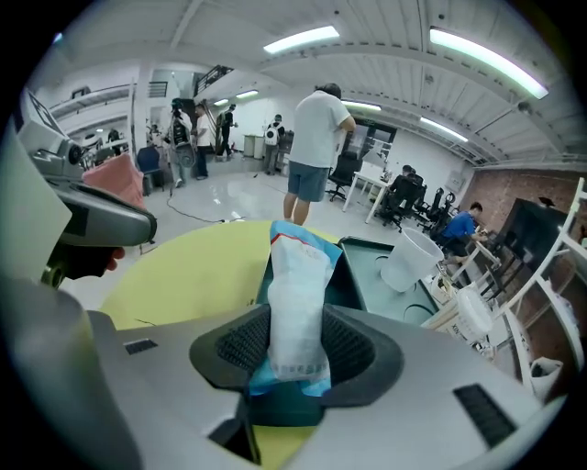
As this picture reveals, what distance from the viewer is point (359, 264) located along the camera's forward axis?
0.681ft

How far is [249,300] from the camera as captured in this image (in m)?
0.202

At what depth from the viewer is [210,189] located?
2.453 m

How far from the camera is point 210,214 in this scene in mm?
1791

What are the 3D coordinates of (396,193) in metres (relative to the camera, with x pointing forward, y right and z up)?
(2.256, 1.903, 0.847)

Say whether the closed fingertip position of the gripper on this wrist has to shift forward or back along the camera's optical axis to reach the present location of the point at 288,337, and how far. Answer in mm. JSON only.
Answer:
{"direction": "back", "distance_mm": 24}

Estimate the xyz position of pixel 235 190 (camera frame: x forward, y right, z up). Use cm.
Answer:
(260.7, -125.8, 95.7)

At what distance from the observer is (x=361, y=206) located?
10.863 feet

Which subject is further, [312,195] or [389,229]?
[389,229]

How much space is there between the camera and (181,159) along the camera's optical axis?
2184 mm

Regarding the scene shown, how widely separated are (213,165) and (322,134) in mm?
3456

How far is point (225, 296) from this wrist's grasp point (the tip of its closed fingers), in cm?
14.8

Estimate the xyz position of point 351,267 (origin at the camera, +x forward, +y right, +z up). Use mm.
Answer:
(201, 83, -46)

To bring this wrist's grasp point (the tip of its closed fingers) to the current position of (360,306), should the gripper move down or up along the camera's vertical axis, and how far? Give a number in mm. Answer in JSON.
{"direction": "down", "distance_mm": 33}

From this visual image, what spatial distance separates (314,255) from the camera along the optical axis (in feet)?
0.378

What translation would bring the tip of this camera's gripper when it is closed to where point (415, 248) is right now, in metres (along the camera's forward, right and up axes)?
(0.036, 0.154, 0.040)

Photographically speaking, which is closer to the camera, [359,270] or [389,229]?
[359,270]

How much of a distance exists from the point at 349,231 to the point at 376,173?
3.661 ft

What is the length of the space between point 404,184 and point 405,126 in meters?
3.558

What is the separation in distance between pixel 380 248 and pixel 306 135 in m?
1.206

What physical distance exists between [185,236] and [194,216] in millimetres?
1846

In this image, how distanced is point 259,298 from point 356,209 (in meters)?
3.255

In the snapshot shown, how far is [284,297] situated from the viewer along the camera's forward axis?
3.59 inches

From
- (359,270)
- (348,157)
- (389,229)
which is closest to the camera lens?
(359,270)

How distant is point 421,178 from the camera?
195.4 centimetres

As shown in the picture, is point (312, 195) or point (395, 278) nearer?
point (395, 278)

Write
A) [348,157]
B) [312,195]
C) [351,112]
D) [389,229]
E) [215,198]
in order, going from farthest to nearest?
[351,112]
[348,157]
[389,229]
[215,198]
[312,195]
